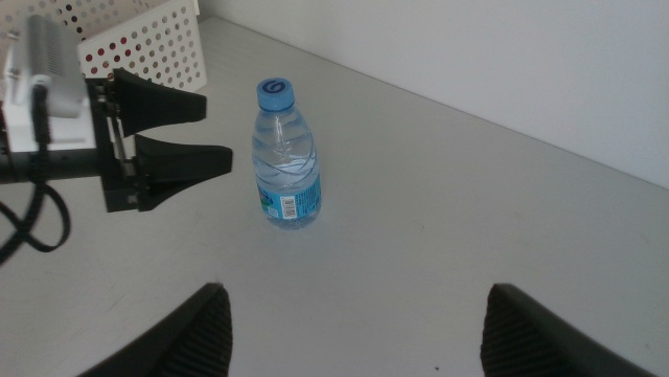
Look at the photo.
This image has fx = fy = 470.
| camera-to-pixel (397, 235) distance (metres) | 0.51 |
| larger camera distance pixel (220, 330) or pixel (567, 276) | pixel (567, 276) |
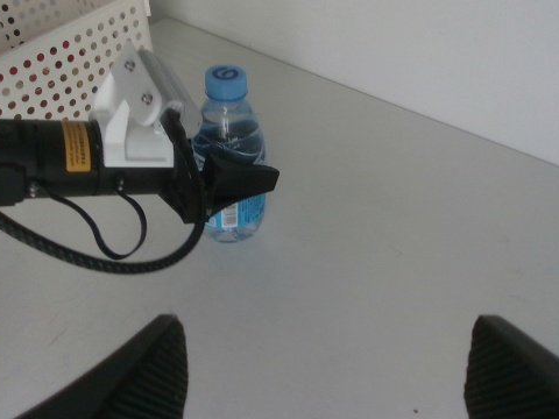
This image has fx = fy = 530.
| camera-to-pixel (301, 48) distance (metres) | 0.72 |
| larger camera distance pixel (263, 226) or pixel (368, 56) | pixel (368, 56) |
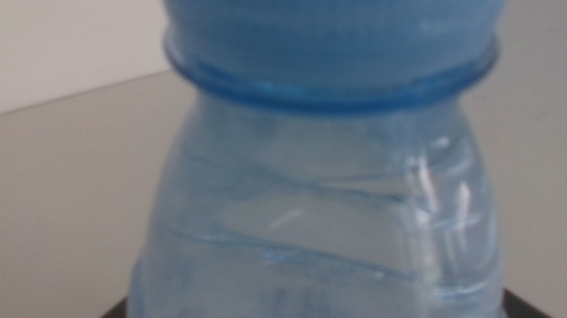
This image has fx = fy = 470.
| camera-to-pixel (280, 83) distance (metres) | 0.37 |
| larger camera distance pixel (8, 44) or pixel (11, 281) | pixel (8, 44) |
